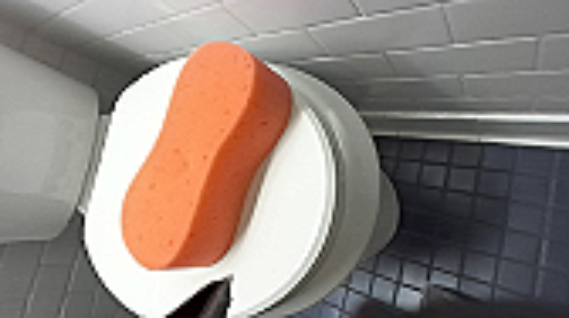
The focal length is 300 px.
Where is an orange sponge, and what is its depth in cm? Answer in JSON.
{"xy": [225, 126], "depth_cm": 26.3}
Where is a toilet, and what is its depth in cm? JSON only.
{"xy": [320, 218], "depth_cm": 25.7}
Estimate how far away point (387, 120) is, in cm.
63.9
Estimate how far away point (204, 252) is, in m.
0.28
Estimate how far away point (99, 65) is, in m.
0.74
